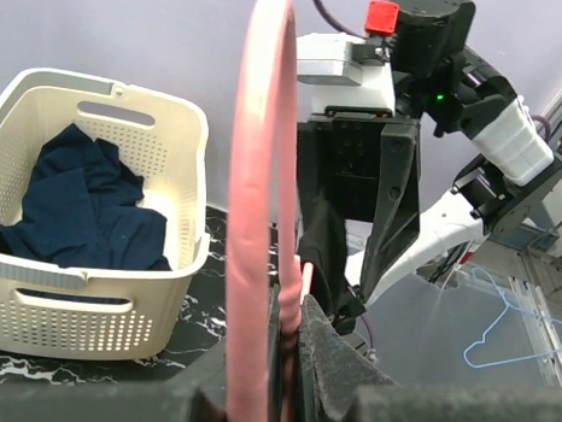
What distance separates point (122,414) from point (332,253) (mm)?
The distance separating point (122,414) and point (332,253) is roughly 324 mm.
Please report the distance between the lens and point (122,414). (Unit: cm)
The range from the camera to point (122,414) is 3.3 cm.
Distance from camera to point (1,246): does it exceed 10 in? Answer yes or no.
Yes
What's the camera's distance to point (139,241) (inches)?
Point (139,241) lies at roughly 28.0 in from the camera.
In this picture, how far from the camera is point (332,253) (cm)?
Point (332,253) appears at a camera distance of 35.3 cm.
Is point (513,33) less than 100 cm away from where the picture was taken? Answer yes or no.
Yes
